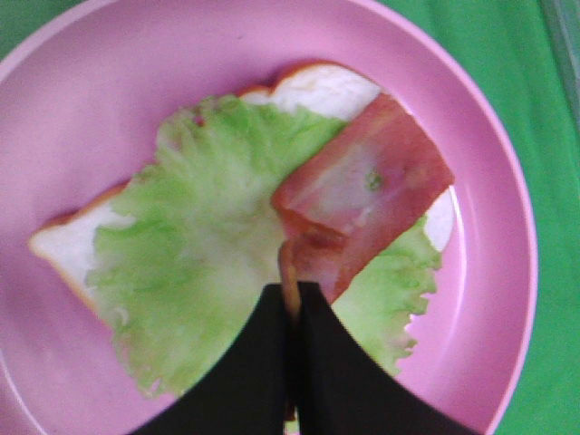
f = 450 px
Question: What is the distance between the camera and the spot at pixel (572, 323)?
[A] 45.6 cm
[B] 11.3 cm
[C] 22.7 cm
Answer: C

Question: Along the viewing direction, how far away is the spot at pixel (60, 135)?
[A] 9.4 cm
[B] 14.6 cm
Answer: B

Question: For this image, determine the depth of the spot at pixel (161, 30).
[A] 33.2 cm
[B] 22.2 cm
[C] 14.8 cm
Answer: C

Question: How far is the spot at pixel (71, 55) from where the picture was taken?
[A] 13.6 cm
[B] 7.5 cm
Answer: A

Question: The spot at pixel (577, 65) — depth?
[A] 2.6 cm
[B] 5.3 cm
[C] 10.8 cm
[D] 21.8 cm
Answer: D

